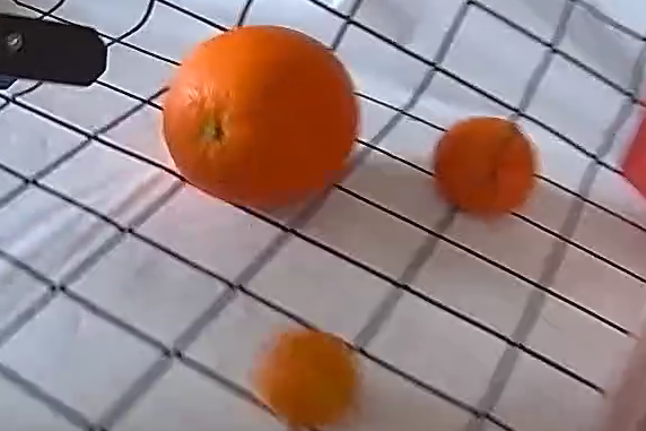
- Looking at the tangerine at (256,113) and the small orange at (482,164), which would measure shorter in length if you took a ruler to it?
- the small orange
- Toward the small orange at (482,164): must the tangerine at (256,113) shift left or right in the frame?
- right
